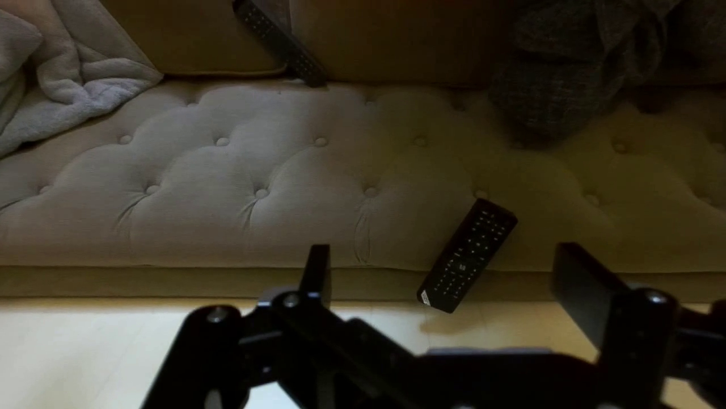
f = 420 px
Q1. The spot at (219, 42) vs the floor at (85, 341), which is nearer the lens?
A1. the floor

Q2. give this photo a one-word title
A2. remotes

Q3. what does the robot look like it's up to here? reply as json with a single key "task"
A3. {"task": "probably picking up a remote control from the sofa"}

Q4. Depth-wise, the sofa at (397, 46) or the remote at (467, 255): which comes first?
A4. the remote

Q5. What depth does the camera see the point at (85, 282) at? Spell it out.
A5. sixty-one centimetres

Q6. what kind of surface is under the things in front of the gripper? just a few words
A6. a buttoned, tufted sofa seat

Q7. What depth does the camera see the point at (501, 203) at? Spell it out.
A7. fifty-nine centimetres

